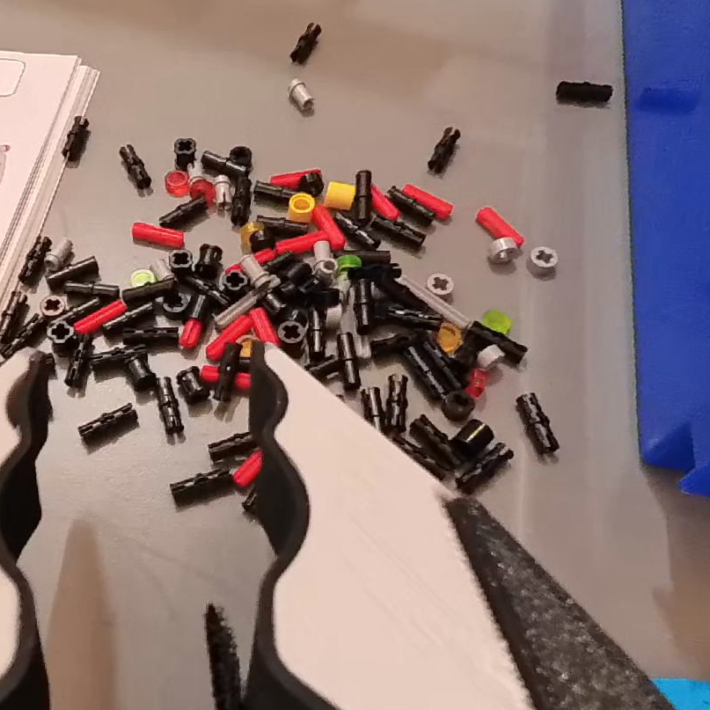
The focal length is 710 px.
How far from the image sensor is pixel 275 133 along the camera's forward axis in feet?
0.81

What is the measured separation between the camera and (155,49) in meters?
0.26

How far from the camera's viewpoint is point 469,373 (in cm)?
20.6

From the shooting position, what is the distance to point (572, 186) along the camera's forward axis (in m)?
0.25

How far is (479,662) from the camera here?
7.5 cm

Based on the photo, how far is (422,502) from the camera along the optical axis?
0.10 metres

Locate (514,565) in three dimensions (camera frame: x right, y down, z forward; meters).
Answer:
(0.017, 0.025, 0.089)

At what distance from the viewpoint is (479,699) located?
2.79 inches

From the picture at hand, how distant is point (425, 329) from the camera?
0.691ft

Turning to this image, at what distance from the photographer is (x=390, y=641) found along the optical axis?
75mm
